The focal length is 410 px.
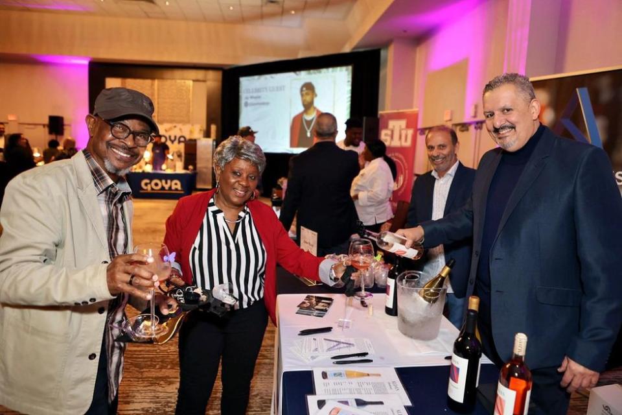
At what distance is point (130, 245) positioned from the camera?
153 cm

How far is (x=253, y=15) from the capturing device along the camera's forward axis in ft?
35.6

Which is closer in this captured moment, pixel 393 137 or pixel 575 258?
pixel 575 258

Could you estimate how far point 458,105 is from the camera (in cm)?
606

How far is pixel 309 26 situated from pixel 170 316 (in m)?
10.9

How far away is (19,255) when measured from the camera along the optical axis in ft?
3.77

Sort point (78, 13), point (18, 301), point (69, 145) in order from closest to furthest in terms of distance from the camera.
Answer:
point (18, 301) → point (69, 145) → point (78, 13)

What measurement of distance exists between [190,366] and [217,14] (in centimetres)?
1089

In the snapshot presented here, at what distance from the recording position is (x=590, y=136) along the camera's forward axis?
3.02m

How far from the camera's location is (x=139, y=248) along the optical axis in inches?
49.7

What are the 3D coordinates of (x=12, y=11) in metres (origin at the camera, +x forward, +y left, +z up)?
(11.29, 8.17, 5.37)

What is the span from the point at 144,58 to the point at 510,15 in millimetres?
10599

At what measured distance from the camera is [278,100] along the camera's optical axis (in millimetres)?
10883

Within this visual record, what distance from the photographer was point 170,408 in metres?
2.53

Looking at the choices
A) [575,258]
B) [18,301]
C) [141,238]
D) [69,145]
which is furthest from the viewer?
[69,145]

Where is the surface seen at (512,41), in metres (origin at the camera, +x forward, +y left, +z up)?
(4.09, -2.00, 1.65)

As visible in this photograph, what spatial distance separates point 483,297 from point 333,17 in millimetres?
10285

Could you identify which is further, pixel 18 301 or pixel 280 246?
pixel 280 246

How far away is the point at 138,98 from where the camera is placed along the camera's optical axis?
1413mm

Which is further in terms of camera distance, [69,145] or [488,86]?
[69,145]

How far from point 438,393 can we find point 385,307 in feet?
2.13

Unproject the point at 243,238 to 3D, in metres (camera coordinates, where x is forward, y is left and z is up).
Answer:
(1.90, 0.31, -0.14)

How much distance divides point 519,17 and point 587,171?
3.22 m
